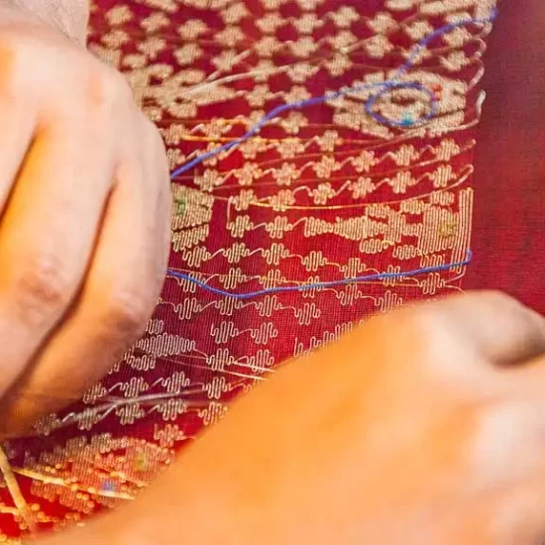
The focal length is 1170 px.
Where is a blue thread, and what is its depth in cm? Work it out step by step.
Location: (358, 88)
Edge pixels: (170, 174), (494, 17)
Apparent size = √((494 − 170)² + (174 − 17)²) = 360 px
Physical size ≈ 12.5 cm
Depth = focal length × physical size ÷ apparent size = 1170 × 12.5 ÷ 360 = 40.6 cm
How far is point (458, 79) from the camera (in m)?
0.400
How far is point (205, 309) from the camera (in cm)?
37.3
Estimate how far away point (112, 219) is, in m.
0.321
